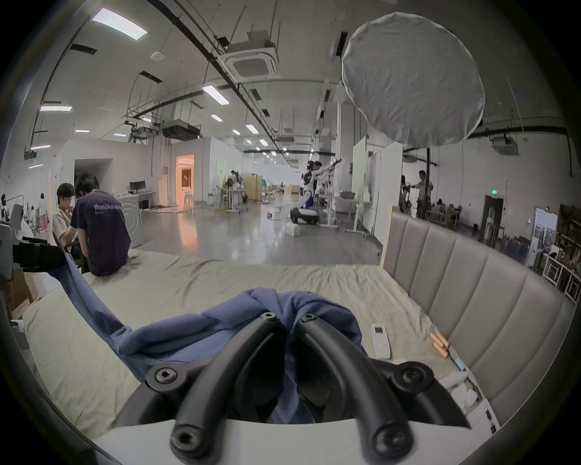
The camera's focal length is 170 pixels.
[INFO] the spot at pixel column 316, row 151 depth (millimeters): 6654
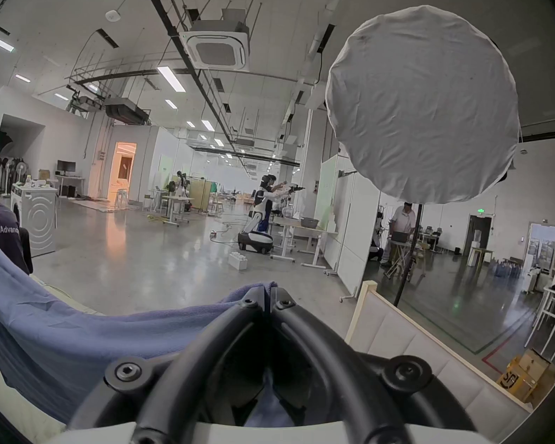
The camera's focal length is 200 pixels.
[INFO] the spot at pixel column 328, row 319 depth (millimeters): 1971
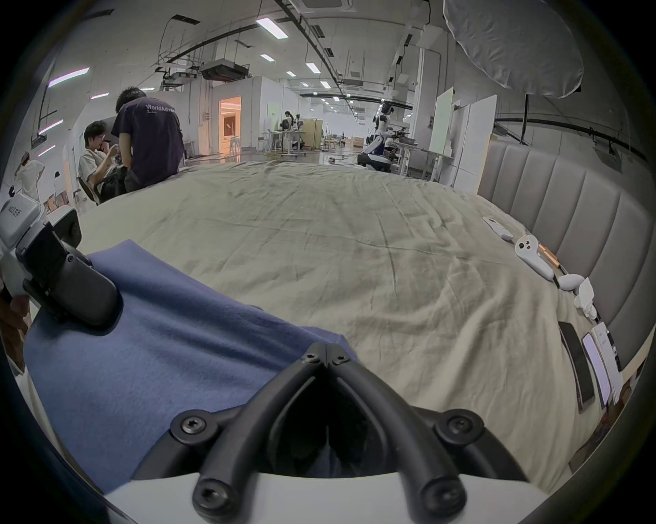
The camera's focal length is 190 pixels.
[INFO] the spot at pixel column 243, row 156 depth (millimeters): 5029
